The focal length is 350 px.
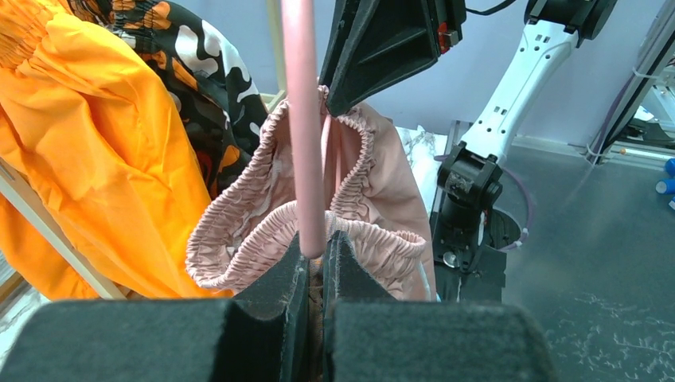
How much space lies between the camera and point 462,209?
0.535 metres

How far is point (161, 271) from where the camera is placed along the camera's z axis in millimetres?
305

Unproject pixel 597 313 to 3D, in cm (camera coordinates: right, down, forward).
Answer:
(35.8, 16.6, 47.4)

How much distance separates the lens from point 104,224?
295mm

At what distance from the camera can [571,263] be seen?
1.748 ft

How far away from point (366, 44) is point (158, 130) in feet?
0.471

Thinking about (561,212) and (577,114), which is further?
(577,114)

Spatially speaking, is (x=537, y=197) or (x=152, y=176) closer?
(x=152, y=176)

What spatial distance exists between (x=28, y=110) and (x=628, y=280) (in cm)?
72.8

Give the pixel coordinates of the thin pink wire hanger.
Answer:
(304, 143)

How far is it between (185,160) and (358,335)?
22.8 cm

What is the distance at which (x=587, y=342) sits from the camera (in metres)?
0.446

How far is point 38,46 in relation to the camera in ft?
0.667

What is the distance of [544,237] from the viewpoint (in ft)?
1.873

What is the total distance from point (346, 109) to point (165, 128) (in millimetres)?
116

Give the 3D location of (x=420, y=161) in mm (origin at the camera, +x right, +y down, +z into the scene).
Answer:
(166, -69, 714)

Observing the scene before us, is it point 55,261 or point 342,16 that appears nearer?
point 342,16

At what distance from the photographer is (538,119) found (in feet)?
2.406
